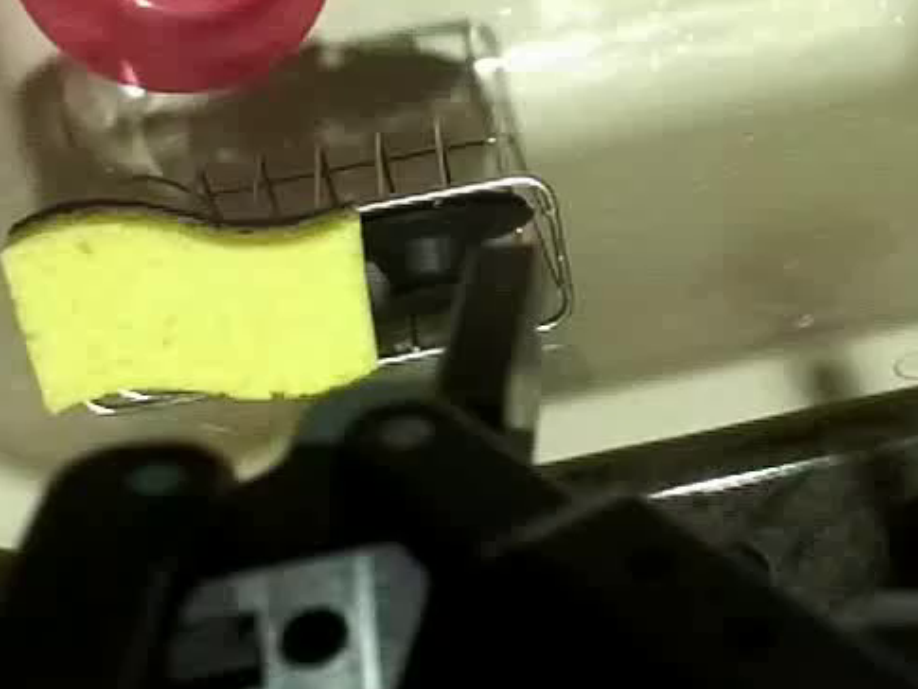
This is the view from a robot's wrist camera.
Question: From end to end, how long is the sponge? A rough figure will do.
Answer: About 5 in, I think.

Question: In this picture, how far from the camera is the sponge? A rough figure will do.
Answer: The sponge sits about 19 in away.

